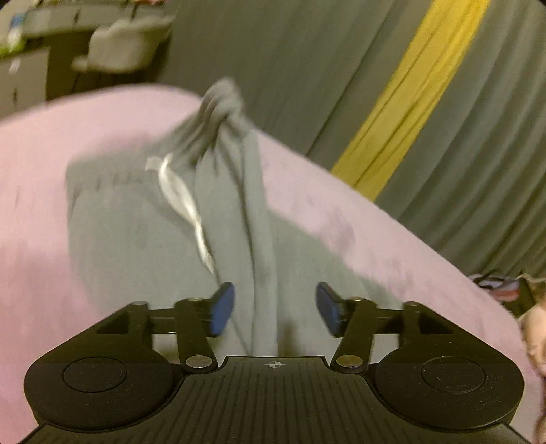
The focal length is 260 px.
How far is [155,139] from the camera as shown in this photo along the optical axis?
1.310 feet

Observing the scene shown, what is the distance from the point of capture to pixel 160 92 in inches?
22.41

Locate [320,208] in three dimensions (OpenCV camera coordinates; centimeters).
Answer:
(8.0, -4.1, 47.8)

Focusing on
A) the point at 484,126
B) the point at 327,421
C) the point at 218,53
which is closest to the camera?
the point at 327,421

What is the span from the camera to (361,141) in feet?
3.497

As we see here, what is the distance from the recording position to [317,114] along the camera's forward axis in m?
1.094

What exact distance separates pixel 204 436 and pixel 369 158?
1196mm

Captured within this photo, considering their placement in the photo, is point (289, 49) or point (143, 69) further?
point (143, 69)

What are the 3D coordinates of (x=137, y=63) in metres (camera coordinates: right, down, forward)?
(-0.729, -0.867, 0.991)

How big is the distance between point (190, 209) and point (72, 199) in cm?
14.9

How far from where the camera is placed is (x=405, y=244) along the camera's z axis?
1.757ft

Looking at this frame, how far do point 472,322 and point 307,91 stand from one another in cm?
109.3

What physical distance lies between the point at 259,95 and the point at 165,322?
4.154 ft

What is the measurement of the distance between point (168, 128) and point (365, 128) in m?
0.878

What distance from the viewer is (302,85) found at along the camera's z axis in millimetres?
1049

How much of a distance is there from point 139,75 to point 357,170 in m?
1.412

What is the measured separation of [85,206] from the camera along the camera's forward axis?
0.756ft

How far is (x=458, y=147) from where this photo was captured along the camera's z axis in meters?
0.902

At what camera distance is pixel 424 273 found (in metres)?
0.486

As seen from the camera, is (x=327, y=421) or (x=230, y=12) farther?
(x=230, y=12)

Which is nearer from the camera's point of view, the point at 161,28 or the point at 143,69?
the point at 161,28

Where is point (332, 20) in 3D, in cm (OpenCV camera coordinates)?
(24.4, -91.8, 83.6)

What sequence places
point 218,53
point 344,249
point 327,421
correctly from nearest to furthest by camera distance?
point 327,421 → point 344,249 → point 218,53
